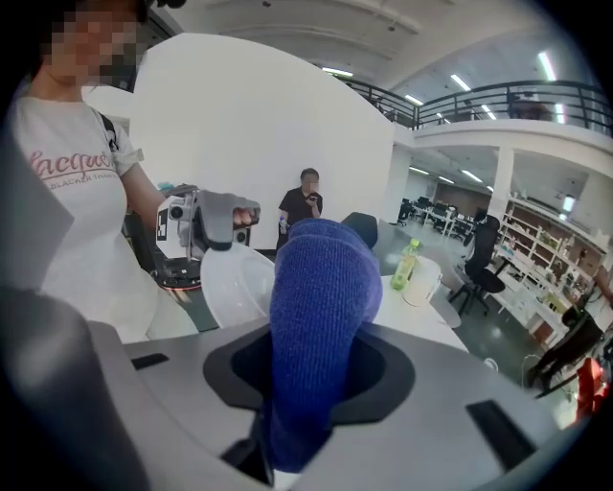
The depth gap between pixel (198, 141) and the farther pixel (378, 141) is 0.39 m.
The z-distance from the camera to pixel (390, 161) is 1.75 m.
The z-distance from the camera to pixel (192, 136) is 1.17 m.
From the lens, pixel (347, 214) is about 2.00 m away.
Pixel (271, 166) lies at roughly 1.55 m from the camera.
